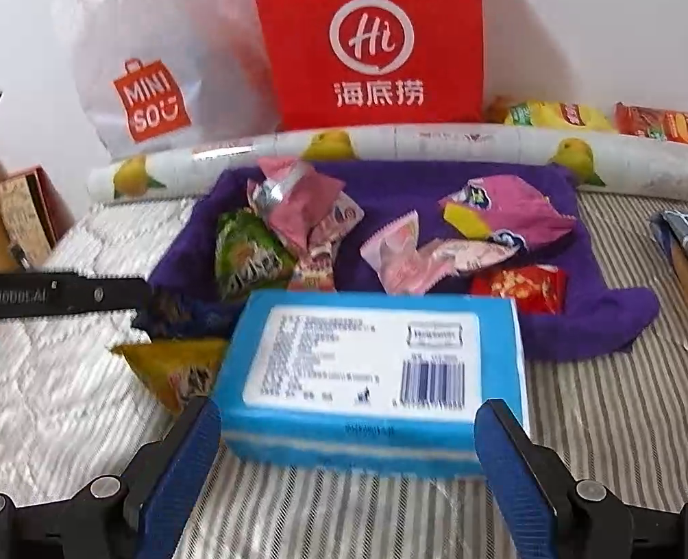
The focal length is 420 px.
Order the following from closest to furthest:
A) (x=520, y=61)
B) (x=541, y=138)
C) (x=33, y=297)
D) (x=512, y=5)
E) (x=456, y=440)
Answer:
(x=33, y=297) < (x=456, y=440) < (x=541, y=138) < (x=512, y=5) < (x=520, y=61)

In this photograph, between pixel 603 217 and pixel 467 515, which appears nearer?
pixel 467 515

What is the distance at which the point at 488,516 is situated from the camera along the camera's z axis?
0.188m

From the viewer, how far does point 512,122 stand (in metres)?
0.432

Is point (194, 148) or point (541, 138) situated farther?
point (194, 148)

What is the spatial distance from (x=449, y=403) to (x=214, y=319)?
0.158 m

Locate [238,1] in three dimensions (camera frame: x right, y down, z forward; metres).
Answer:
(-0.125, -0.329, 0.408)

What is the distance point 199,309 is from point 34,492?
190 millimetres

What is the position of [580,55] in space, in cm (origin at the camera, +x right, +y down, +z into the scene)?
(31.0, -29.9, 43.8)

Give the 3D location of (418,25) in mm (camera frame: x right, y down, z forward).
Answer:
(72, -250, 355)

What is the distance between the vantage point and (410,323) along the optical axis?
21.8 cm

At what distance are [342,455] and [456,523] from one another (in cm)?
7.1

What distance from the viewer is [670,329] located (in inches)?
10.07

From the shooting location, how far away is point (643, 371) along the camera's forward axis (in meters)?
0.236

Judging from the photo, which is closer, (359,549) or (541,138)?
(359,549)

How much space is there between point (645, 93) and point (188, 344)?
63.5 centimetres

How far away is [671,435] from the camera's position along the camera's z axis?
196mm

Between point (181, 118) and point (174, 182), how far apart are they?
75 millimetres

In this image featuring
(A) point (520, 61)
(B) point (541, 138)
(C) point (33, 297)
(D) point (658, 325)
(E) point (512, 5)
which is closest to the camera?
(C) point (33, 297)

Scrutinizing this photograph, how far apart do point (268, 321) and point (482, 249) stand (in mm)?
165

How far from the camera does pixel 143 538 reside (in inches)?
2.42

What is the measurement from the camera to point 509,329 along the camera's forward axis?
20.6 centimetres

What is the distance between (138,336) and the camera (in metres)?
0.321
